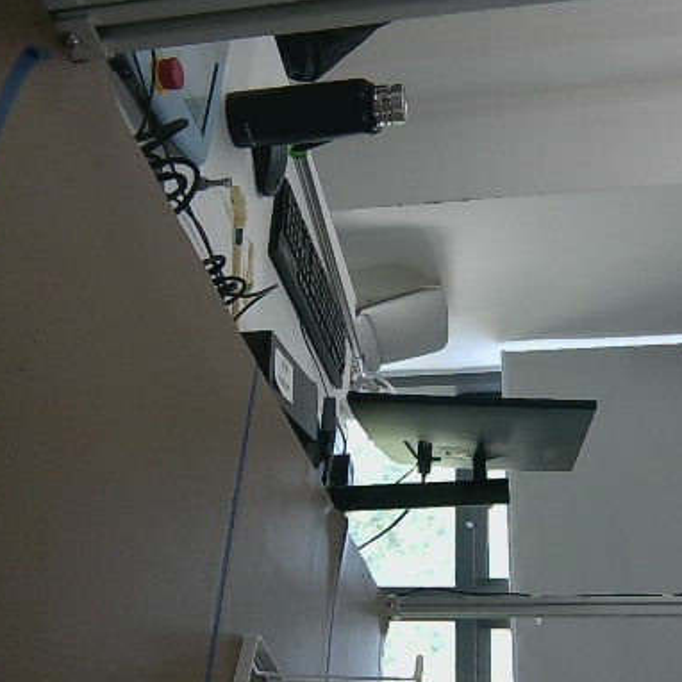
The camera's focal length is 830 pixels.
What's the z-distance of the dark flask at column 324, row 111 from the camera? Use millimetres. 1038 mm
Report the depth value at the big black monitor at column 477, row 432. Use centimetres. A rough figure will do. 117 cm
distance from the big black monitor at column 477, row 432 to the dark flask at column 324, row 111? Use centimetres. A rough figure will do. 47 cm
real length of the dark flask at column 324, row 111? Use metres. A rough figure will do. 0.22 m
